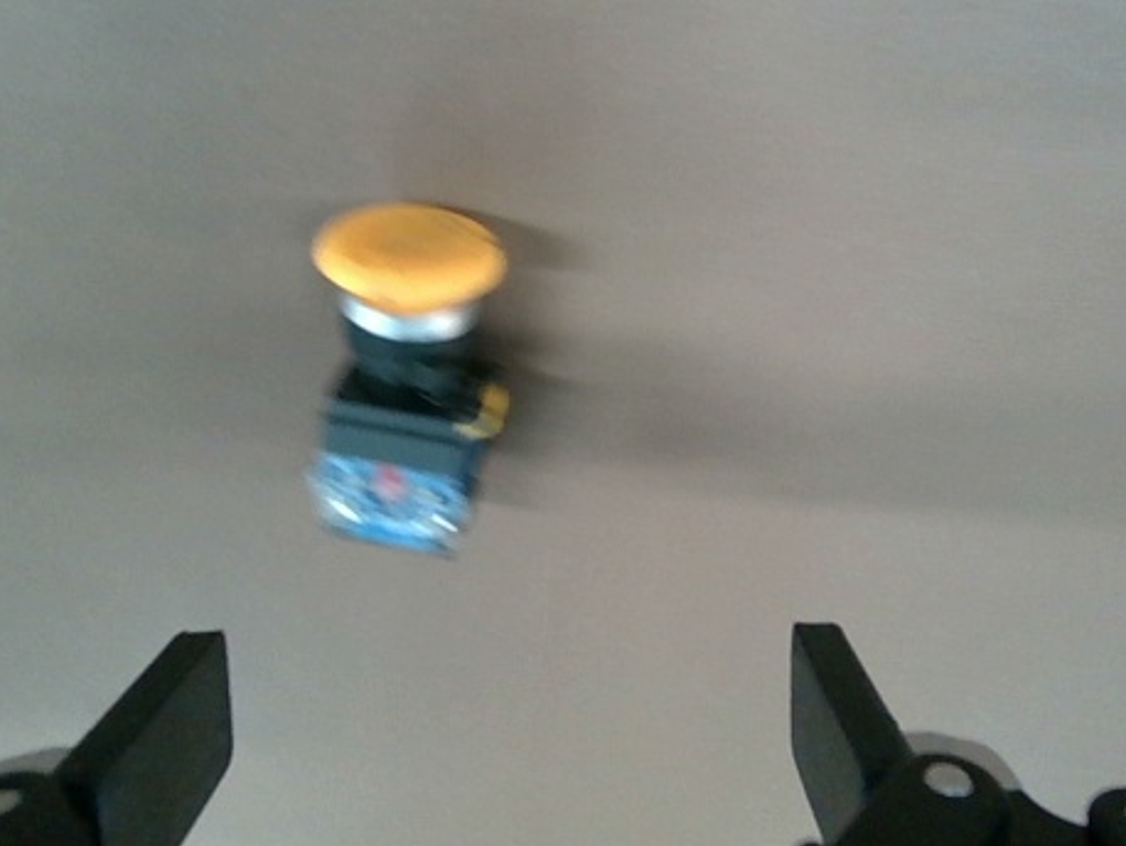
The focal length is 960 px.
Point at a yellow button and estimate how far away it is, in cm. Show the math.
Pixel: (411, 259)
Endpoints: (313, 259), (505, 259)
Span in the image = 505 - 313 = 192 px
Actual span ~ 4.1 cm
Distance from the camera = focal length * actual span / span in the image = 960 * 4.1 / 192 = 20.5 cm
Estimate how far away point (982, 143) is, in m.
0.201
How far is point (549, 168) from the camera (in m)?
0.216
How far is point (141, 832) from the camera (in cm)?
11.9
